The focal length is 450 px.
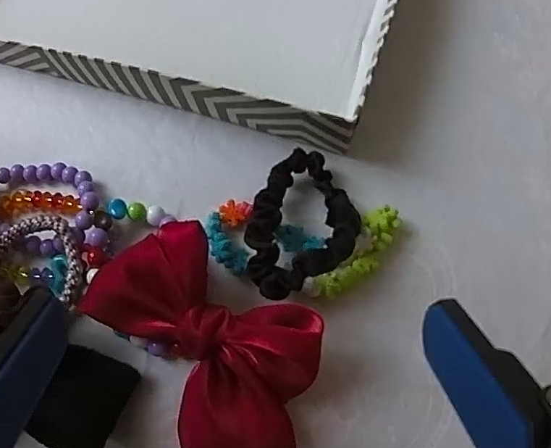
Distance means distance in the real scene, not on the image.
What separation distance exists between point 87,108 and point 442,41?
224mm

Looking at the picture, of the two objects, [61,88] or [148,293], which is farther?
[61,88]

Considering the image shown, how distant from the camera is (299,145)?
0.227m

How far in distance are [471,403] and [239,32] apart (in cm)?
23.6

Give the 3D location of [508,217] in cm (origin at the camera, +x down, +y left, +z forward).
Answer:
(-0.1, -12.5, 21.4)

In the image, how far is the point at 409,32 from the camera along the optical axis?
0.254 meters

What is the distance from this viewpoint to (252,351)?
0.557 feet

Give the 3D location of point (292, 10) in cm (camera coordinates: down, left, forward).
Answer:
(-13.4, -1.3, 25.7)

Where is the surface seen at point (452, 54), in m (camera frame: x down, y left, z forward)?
(-0.104, -0.114, 0.250)

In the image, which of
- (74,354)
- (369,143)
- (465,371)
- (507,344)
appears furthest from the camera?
(369,143)

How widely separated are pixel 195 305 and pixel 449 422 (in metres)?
0.129

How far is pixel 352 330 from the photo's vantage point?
197 millimetres

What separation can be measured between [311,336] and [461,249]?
98 millimetres

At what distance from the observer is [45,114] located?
0.768 ft

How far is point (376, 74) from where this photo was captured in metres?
0.243

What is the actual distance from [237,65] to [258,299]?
133mm

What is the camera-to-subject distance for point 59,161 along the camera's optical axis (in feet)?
0.735

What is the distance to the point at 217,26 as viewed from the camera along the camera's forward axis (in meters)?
0.253

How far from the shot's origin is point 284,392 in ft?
0.560

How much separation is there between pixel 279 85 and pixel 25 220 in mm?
153

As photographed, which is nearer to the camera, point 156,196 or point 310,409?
point 310,409

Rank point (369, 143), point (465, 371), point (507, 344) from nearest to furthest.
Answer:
point (465, 371) → point (507, 344) → point (369, 143)
